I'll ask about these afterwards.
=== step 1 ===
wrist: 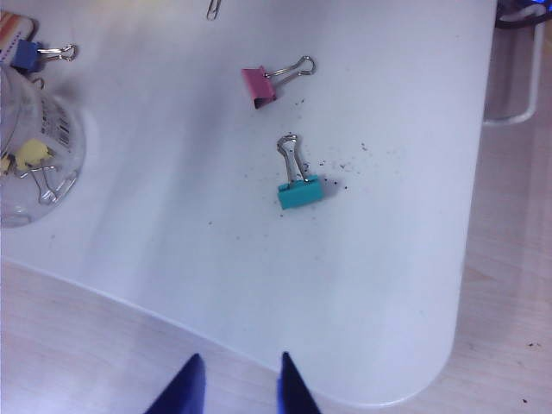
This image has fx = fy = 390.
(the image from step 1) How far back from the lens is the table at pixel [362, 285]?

21.9 cm

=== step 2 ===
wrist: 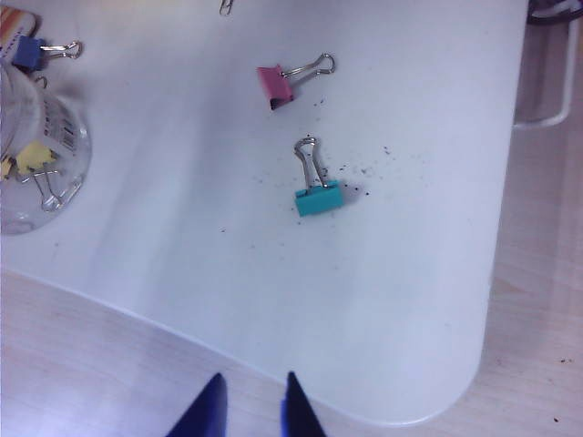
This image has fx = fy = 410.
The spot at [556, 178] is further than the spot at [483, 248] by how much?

6.1 cm

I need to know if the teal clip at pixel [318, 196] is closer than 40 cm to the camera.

yep

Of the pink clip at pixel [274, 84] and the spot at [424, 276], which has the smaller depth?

the spot at [424, 276]

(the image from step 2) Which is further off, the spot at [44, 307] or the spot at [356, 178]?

the spot at [44, 307]

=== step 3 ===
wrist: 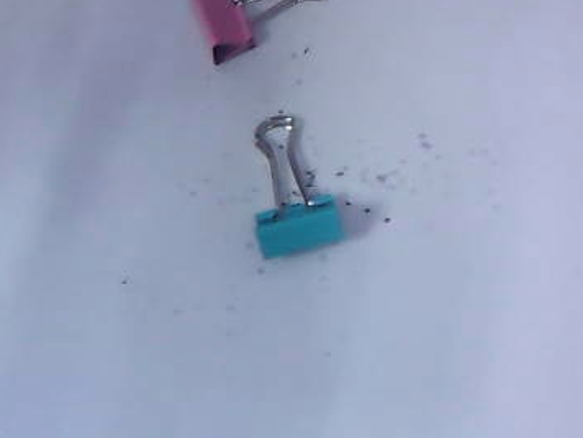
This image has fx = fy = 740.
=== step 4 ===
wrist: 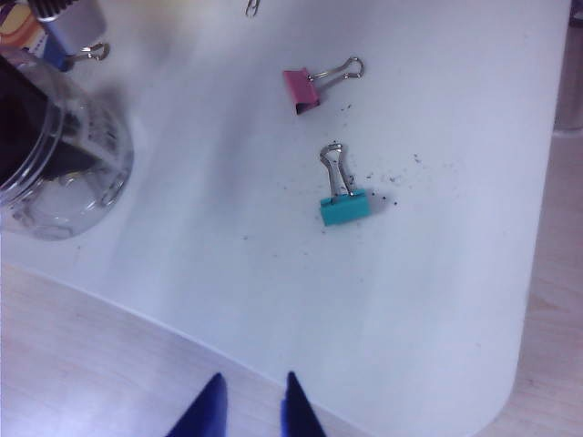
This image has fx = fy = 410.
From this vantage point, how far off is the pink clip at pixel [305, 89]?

25.4 cm

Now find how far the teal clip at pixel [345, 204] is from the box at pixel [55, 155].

15.3 cm

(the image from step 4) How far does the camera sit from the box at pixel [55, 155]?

21.5 cm

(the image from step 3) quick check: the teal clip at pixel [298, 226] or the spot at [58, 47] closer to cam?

the teal clip at pixel [298, 226]

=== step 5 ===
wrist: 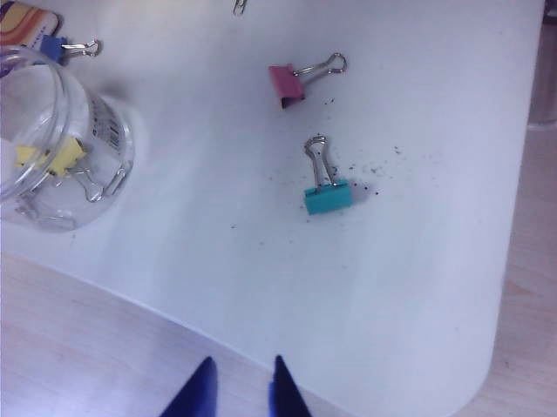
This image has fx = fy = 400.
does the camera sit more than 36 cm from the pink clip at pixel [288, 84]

nope

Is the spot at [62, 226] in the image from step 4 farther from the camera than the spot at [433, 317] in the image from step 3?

yep

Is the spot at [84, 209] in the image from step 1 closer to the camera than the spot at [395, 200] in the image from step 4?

nope

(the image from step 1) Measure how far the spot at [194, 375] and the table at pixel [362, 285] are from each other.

14.9 cm

